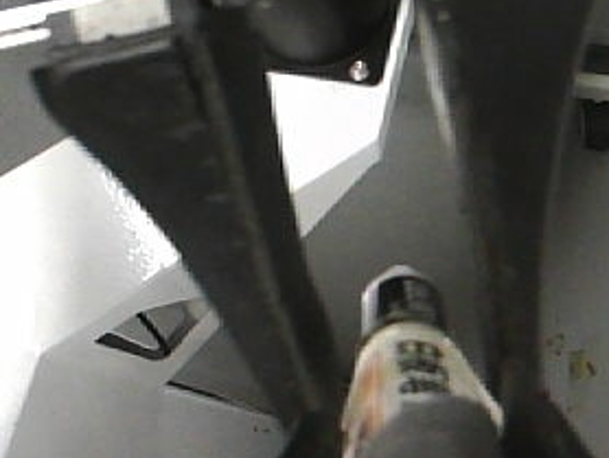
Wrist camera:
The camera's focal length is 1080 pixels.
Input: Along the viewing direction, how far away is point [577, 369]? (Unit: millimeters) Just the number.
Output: 1199
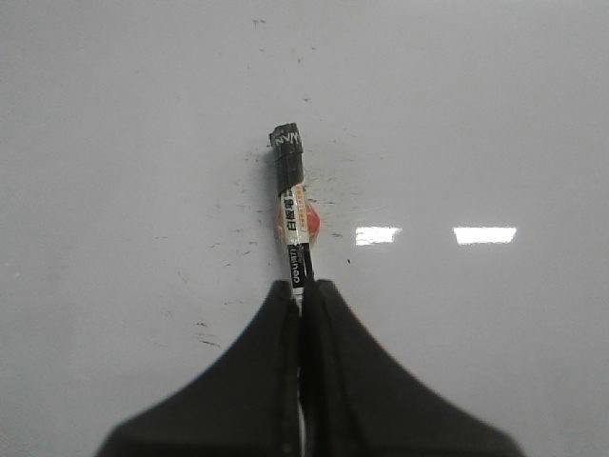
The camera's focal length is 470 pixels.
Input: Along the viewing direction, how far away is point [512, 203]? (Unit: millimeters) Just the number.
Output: 324
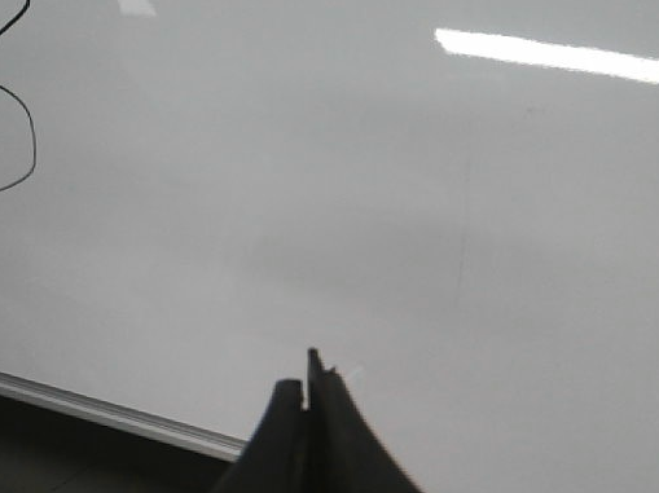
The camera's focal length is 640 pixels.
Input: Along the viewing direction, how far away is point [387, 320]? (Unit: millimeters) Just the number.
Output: 405
